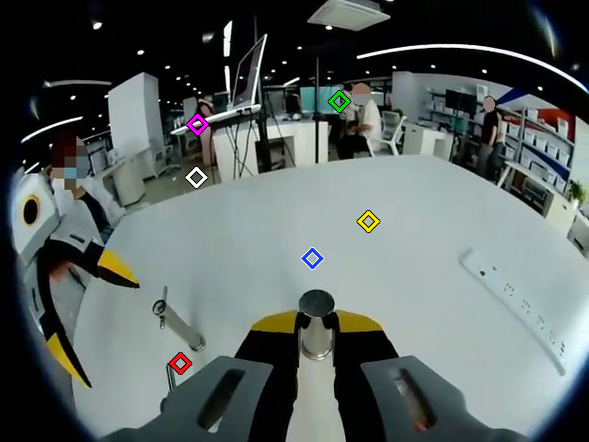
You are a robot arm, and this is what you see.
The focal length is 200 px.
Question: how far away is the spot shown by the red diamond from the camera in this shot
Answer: about 11.4 cm

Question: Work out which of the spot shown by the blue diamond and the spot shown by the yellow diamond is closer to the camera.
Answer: the spot shown by the blue diamond

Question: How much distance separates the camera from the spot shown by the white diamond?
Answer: about 280.2 cm

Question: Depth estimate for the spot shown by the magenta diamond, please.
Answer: about 40.9 cm

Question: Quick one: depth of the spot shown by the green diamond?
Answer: about 145.4 cm

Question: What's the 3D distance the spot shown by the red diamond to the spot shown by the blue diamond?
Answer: about 18.7 cm

